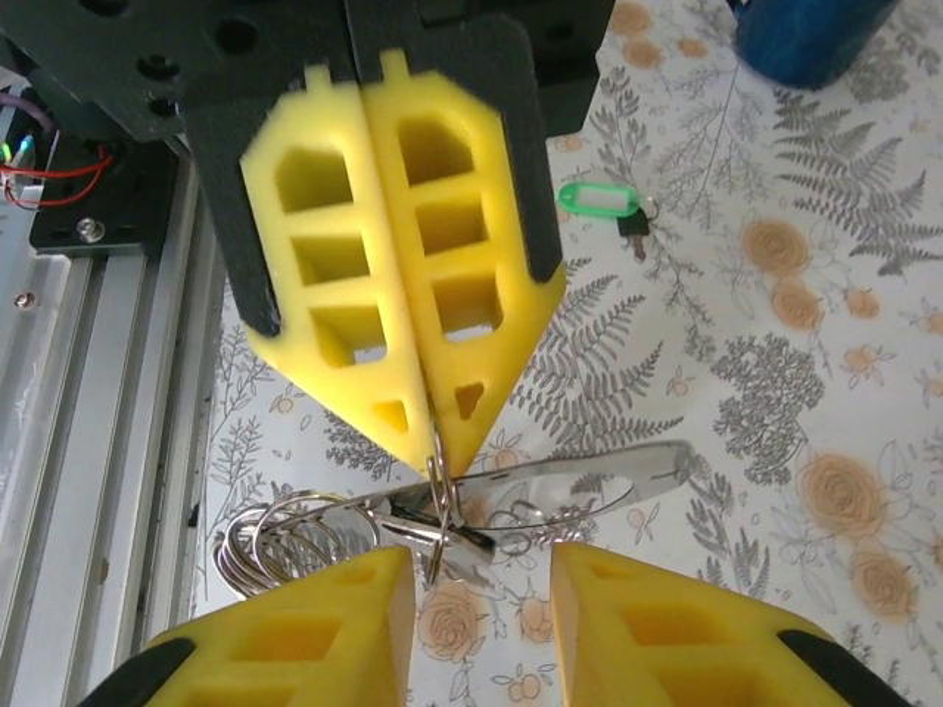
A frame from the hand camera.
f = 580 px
If the robot picked up the blue mug at <803, 36>, it would carry it to the green-headed key at <597, 196> by moving it to the left in the frame.
Sliding the blue mug at <803, 36> over to the green-headed key at <597, 196> would move it in the image in this vertical direction: down.
